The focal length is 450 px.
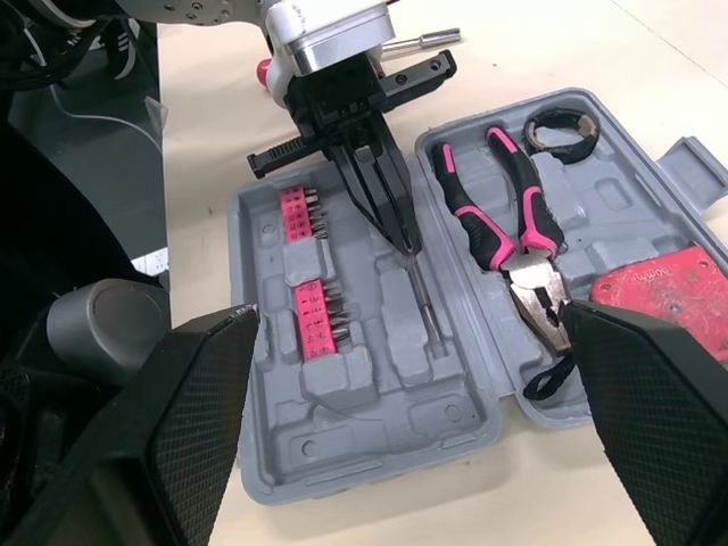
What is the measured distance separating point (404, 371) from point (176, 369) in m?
0.159

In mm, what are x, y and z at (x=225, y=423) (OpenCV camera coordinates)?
(-24, 25, 80)

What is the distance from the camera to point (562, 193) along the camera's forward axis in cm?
25.2

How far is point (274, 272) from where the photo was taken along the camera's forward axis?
0.902ft

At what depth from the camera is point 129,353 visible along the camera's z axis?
0.342 metres

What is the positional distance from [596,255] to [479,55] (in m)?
0.237

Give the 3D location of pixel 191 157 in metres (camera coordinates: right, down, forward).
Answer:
(-0.146, -0.104, 0.378)

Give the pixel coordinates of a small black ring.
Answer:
[560, 127]

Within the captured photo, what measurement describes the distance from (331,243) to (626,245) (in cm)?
16.3

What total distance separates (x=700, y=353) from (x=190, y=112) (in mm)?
439

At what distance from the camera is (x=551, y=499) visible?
0.197m

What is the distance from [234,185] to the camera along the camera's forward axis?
34.6 cm

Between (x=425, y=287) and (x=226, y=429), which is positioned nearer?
(x=226, y=429)

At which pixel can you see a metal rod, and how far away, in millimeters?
(421,40), 394 millimeters

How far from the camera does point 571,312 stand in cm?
9.8

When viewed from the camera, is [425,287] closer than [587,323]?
No

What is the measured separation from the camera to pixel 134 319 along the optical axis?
0.358 meters

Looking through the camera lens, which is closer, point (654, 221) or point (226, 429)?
point (226, 429)

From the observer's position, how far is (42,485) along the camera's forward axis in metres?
0.252
